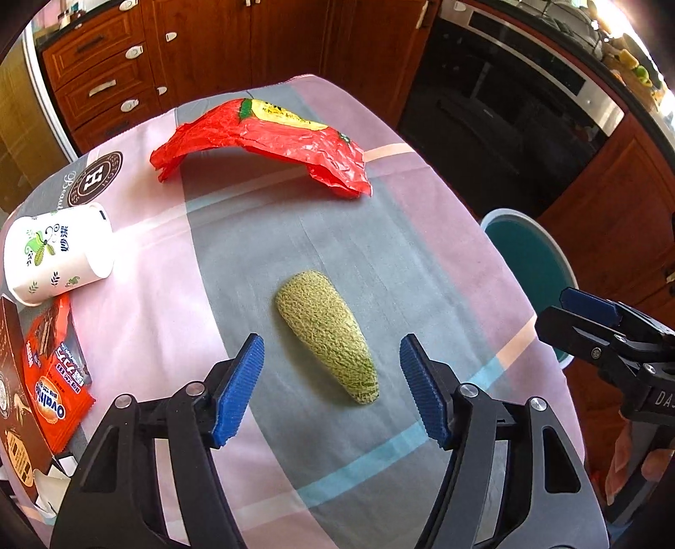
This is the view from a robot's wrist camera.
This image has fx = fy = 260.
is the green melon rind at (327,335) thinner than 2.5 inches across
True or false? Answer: True
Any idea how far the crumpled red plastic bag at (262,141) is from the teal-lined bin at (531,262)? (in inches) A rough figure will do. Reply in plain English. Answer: From the crumpled red plastic bag at (262,141) to the teal-lined bin at (531,262) it is 17 inches.
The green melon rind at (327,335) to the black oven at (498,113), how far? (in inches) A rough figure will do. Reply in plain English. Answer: The green melon rind at (327,335) and the black oven at (498,113) sit about 29 inches from each other.
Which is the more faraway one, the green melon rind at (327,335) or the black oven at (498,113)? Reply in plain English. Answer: Comparing the black oven at (498,113) and the green melon rind at (327,335), the more distant object is the black oven.
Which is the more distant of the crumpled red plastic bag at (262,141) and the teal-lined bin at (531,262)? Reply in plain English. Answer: Of the crumpled red plastic bag at (262,141) and the teal-lined bin at (531,262), the one with the larger depth is the teal-lined bin.
